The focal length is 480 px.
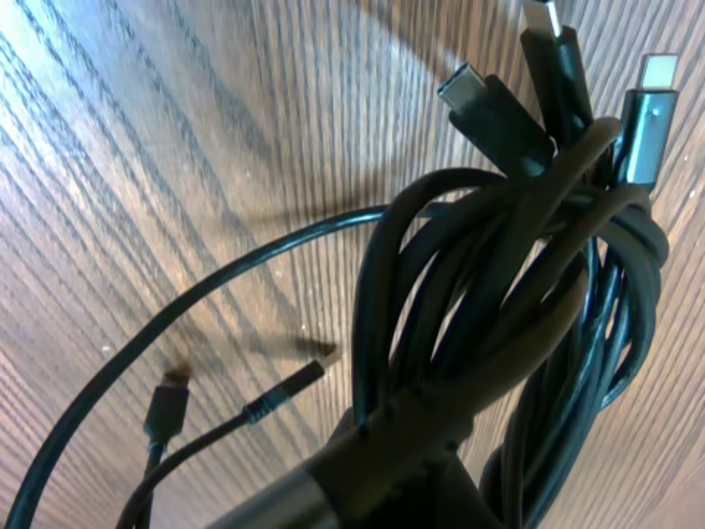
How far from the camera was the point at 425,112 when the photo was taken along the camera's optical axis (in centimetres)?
14.9

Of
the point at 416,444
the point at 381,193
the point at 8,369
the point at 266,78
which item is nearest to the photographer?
the point at 416,444

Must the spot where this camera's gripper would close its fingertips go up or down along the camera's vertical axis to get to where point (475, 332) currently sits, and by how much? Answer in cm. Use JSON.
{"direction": "up", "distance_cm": 2.2}

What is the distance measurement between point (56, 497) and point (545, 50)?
337 mm

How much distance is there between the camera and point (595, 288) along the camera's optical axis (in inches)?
4.28

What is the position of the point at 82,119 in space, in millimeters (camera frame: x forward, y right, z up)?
(146, -78, 42)

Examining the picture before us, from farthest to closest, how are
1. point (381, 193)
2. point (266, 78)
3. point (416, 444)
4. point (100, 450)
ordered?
point (100, 450)
point (381, 193)
point (266, 78)
point (416, 444)

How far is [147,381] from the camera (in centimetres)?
22.7

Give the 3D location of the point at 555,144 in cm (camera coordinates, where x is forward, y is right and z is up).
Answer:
(10.7, 4.8, 2.8)

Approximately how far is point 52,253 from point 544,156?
16.6 cm

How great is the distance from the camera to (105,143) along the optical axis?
151mm

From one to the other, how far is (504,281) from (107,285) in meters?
0.16

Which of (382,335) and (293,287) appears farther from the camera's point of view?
(293,287)

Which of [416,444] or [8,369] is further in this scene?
[8,369]

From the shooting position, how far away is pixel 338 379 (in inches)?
9.33

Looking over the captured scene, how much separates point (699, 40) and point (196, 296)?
7.57 inches

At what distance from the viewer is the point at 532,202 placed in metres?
0.08

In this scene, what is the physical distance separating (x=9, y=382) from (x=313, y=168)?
17.0 cm

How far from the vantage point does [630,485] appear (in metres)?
0.36

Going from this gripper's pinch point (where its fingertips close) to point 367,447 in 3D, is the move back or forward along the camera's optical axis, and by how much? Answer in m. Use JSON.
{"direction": "back", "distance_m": 0.024}

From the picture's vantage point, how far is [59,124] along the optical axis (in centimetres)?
14.7

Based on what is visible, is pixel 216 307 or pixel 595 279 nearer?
pixel 595 279

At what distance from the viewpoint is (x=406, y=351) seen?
0.274 ft

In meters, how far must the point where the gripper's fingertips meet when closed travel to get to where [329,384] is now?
0.15

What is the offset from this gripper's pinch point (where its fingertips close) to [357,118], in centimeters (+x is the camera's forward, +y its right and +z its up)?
(5.5, -0.6, 7.9)

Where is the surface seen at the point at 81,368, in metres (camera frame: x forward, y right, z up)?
(0.217, -0.117, -0.045)

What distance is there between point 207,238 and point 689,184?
0.602 feet
